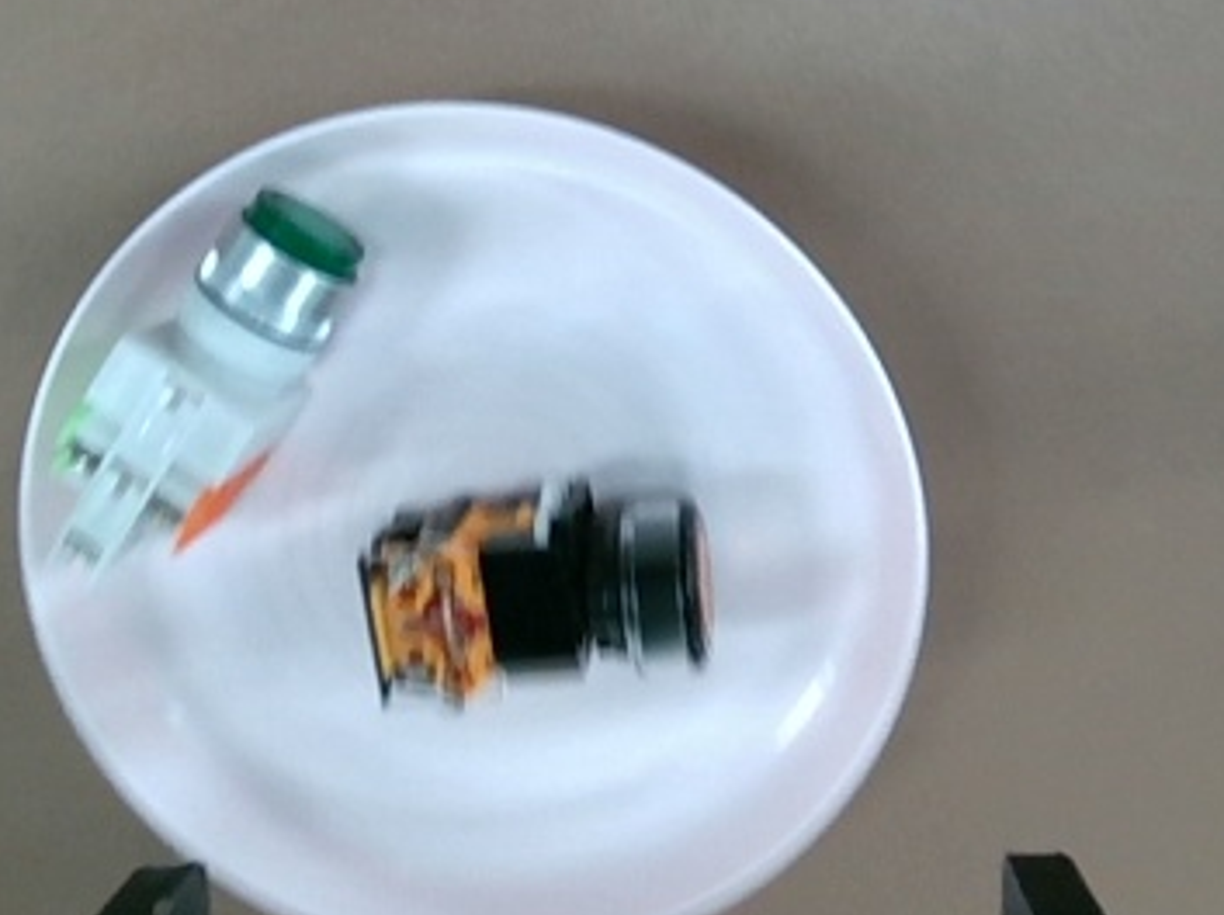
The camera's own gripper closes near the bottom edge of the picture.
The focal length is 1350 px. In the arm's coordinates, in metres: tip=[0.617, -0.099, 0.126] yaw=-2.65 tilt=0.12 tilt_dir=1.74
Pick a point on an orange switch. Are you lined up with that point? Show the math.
Orange switch: pixel (535, 594)
Going straight down, the gripper lands at: (653, 579)
Offset right in the picture ≈ -0.023 m
Offset up in the picture ≈ -0.002 m
Picture right, in the arm's axes = (cos(yaw), sin(yaw)) = (cos(-2.65), sin(-2.65)) = (-0.882, -0.472)
Picture up, in the arm's axes = (-sin(yaw), cos(yaw)) = (0.472, -0.882)
Move = offset right * picture right + offset up * picture up = -0.023 * (-0.882, -0.472) + (-0.002) * (0.472, -0.882) = (0.019, 0.013) m
New position = tip + move = (0.617, -0.099) + (0.019, 0.013) = (0.636, -0.086) m
Distance to move = sqrt(0.019^2 + 0.013^2) = 0.023 m
Lined up (within 0.02 m)? 0.023 >= 0.02, so no
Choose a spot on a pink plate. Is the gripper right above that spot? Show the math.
Pink plate: pixel (618, 306)
Going straight down, the gripper lands at: (653, 579)
Offset right in the picture ≈ -0.007 m
Offset up in the picture ≈ 0.050 m
Picture right, in the arm's axes = (cos(yaw), sin(yaw)) = (cos(-2.65), sin(-2.65)) = (-0.882, -0.472)
Picture up, in the arm's axes = (-sin(yaw), cos(yaw)) = (0.472, -0.882)
Move = offset right * picture right + offset up * picture up = -0.007 * (-0.882, -0.472) + 0.050 * (0.472, -0.882) = (0.030, -0.041) m
New position = tip + move = (0.617, -0.099) + (0.030, -0.041) = (0.647, -0.140) m
Distance to move = sqrt(0.030^2 + (-0.041)^2) = 0.051 m
Lined up (within 0.02 m)? 0.051 >= 0.02, so no
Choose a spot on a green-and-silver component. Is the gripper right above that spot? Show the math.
Green-and-silver component: pixel (206, 382)
Going straight down, the gripper lands at: (653, 579)
Offset right in the picture ≈ -0.083 m
Offset up in the picture ≈ 0.041 m
Picture right, in the arm's axes = (cos(yaw), sin(yaw)) = (cos(-2.65), sin(-2.65)) = (-0.882, -0.472)
Picture up, in the arm's axes = (-sin(yaw), cos(yaw)) = (0.472, -0.882)
Move = offset right * picture right + offset up * picture up = -0.083 * (-0.882, -0.472) + 0.041 * (0.472, -0.882) = (0.093, 0.003) m
New position = tip + move = (0.617, -0.099) + (0.093, 0.003) = (0.710, -0.096) m
Distance to move = sqrt(0.093^2 + 0.003^2) = 0.093 m
Lined up (within 0.02 m)? 0.093 >= 0.02, so no
